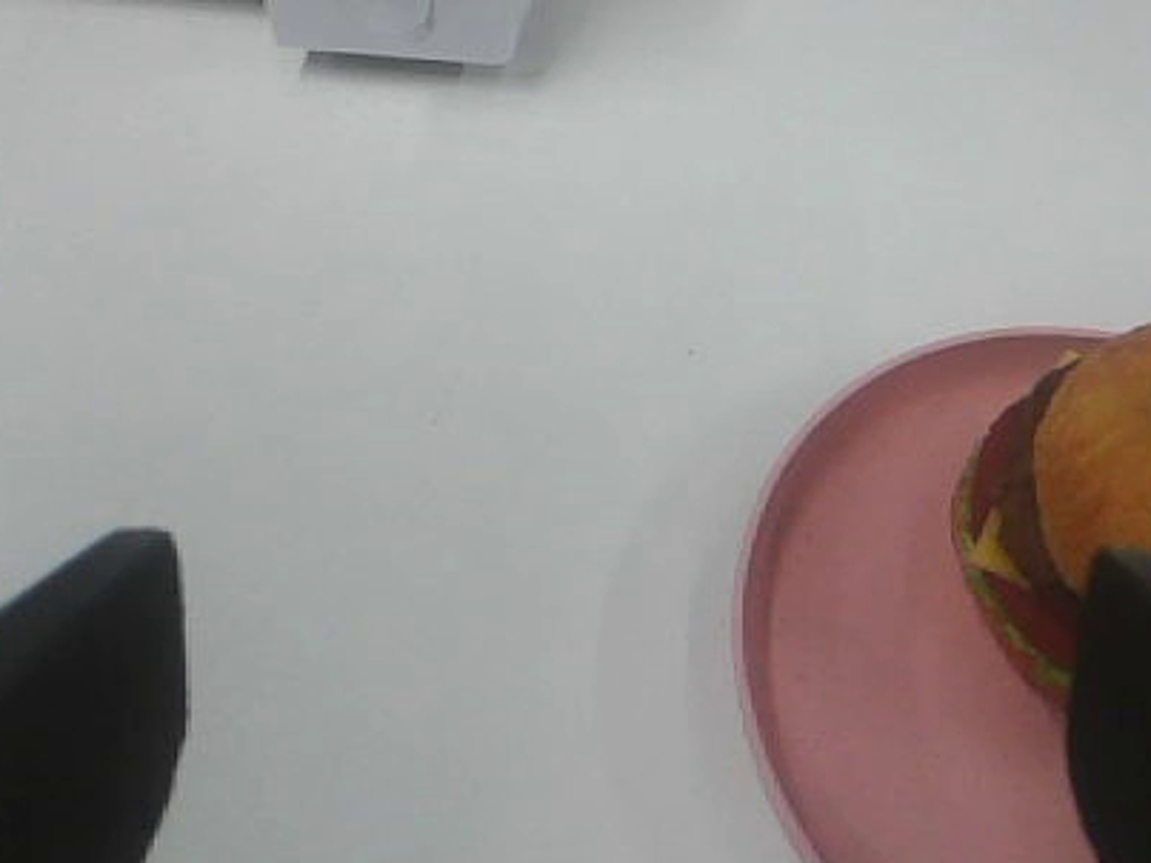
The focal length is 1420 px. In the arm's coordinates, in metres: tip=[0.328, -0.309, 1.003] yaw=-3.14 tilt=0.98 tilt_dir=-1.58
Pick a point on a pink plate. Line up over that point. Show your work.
Pink plate: pixel (872, 695)
Spot straight below the gripper: below the image
Error right in the image: about 0.071 m
Error up in the image: about 0.082 m
Image right, in the arm's axes = (cos(yaw), sin(yaw)) = (cos(-3.14), sin(-3.14)) = (-1.000, -0.002)
Image up, in the arm's axes = (-sin(yaw), cos(yaw)) = (0.002, -1.000)
Move = error right * image right + error up * image up = 0.071 * (-1.000, -0.002) + 0.082 * (0.002, -1.000) = (-0.071, -0.082) m
Target = tip + move = (0.328, -0.309) + (-0.071, -0.082) = (0.257, -0.391) m
Distance to move = sqrt((-0.071)^2 + (-0.082)^2) = 0.108 m
Lined up before the move (within 0.02 m)? 0.108 >= 0.02, so no
